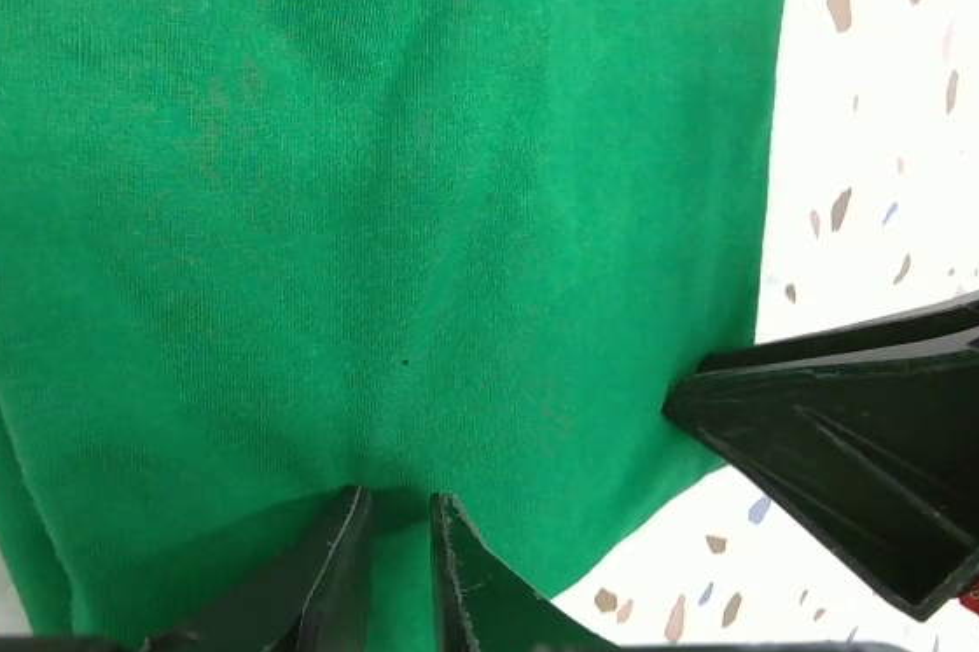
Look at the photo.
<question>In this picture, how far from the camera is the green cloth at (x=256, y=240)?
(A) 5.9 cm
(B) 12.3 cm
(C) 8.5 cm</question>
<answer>B</answer>
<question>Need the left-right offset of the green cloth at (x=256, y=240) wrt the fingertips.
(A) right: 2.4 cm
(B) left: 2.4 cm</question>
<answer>B</answer>
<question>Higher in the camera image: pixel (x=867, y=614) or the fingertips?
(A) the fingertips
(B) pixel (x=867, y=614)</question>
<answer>A</answer>
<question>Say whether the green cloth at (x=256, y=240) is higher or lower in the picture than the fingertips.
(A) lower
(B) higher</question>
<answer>B</answer>
